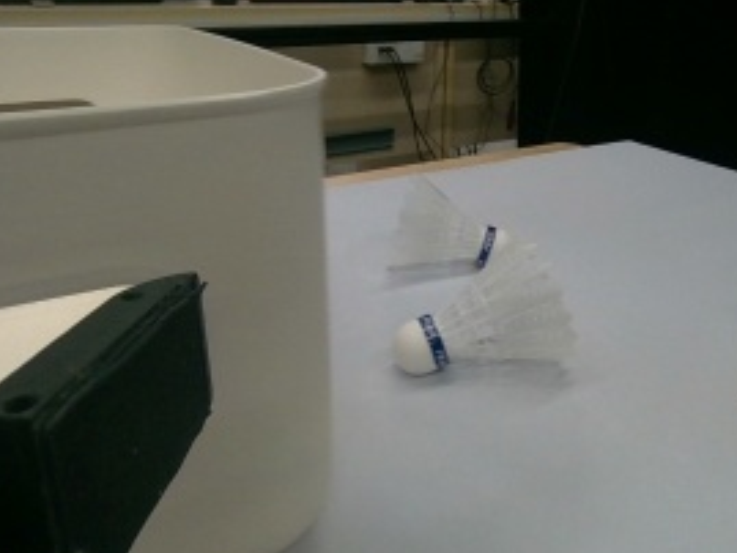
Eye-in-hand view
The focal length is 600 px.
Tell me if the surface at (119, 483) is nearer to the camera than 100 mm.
Yep
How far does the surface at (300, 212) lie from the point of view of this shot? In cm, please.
14.5 cm
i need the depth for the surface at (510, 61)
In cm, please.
172.3 cm
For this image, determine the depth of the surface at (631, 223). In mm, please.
454 mm
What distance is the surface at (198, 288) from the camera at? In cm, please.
9.4 cm
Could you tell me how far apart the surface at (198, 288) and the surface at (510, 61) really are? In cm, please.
180.9 cm
